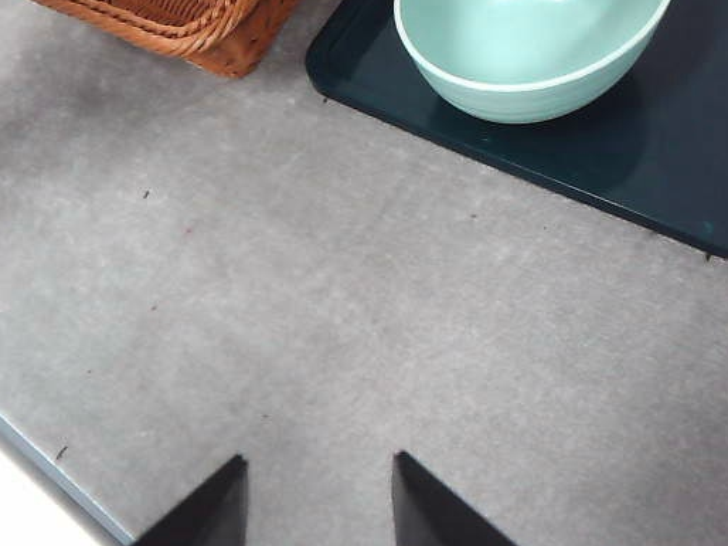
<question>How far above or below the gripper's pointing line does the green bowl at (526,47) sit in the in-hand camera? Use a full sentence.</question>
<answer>From the hand camera's perspective, the green bowl is offset from the gripper centerline by 8.4 centimeters up.</answer>
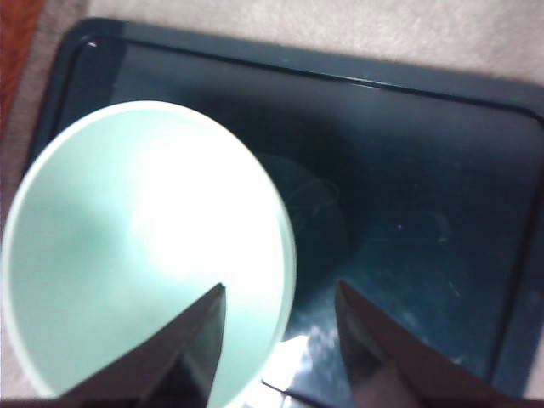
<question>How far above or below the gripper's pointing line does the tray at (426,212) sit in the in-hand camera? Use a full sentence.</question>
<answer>From the hand camera's perspective, the tray at (426,212) is offset from the gripper centerline by 1.0 centimeters up.</answer>
